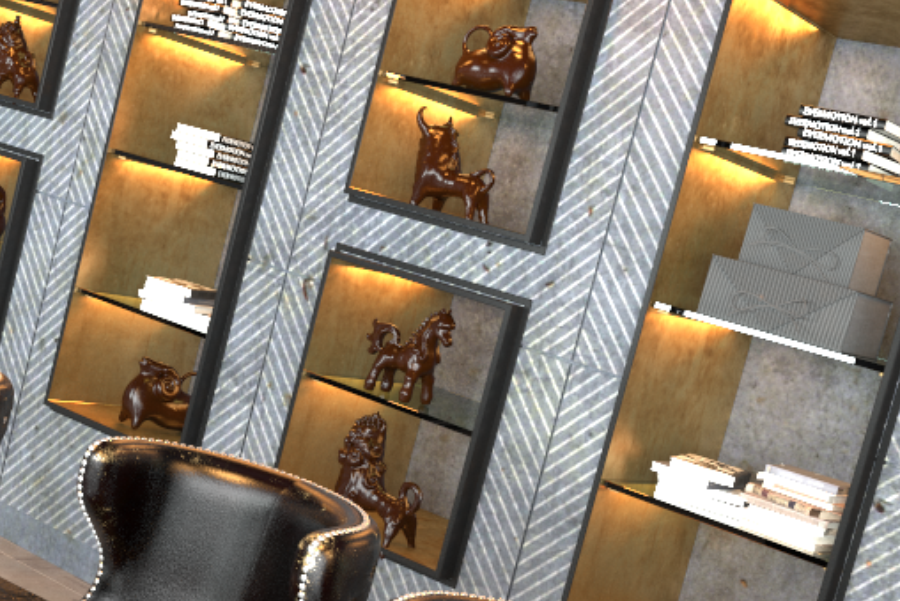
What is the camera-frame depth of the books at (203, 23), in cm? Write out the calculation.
Edge pixels: (171, 19), (228, 27)
Physical size parallel to the image plane ≈ 19.9 cm
Apparent size = √((228 - 171)² + (27 - 19)²) = 58 px
Focal length ≈ 1570 px
Distance from the camera = focal length × physical size / apparent size = 1570 × 19.9 / 58 = 538.7 cm
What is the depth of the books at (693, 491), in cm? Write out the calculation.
Edge pixels: (655, 490), (743, 500)
Physical size parallel to the image plane ≈ 23.8 cm
Apparent size = √((743 - 655)² + (500 - 490)²) = 89 px
Distance from the camera = focal length × physical size / apparent size = 1570 × 23.8 / 89 = 419.8 cm
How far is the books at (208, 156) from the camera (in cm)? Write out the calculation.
Edge pixels: (176, 152), (251, 153)
Physical size parallel to the image plane ≈ 25.4 cm
Apparent size = √((251 - 176)² + (153 - 152)²) = 75 px
Distance from the camera = focal length × physical size / apparent size = 1570 × 25.4 / 75 = 531.7 cm
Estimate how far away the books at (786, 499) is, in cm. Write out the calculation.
Edge pixels: (743, 491), (841, 514)
Physical size parallel to the image plane ≈ 25.6 cm
Apparent size = √((841 - 743)² + (514 - 491)²) = 101 px
Distance from the camera = focal length × physical size / apparent size = 1570 × 25.6 / 101 = 397.9 cm
